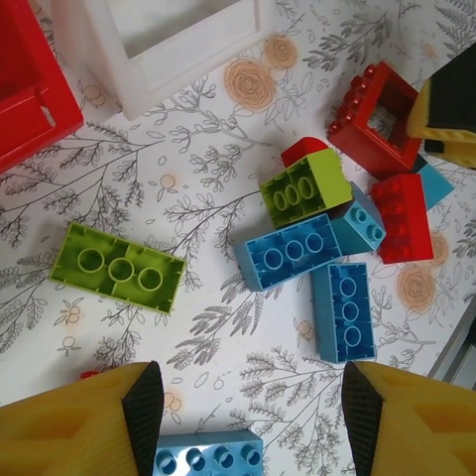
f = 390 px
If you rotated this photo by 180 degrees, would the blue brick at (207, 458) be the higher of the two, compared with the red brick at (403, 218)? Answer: Yes
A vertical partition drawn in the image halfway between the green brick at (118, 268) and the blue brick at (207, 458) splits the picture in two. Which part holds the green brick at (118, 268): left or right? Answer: Left
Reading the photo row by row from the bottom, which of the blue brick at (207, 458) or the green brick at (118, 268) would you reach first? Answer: The blue brick
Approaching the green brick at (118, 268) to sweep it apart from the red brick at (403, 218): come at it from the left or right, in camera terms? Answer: Right
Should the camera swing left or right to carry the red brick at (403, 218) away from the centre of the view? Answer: Left
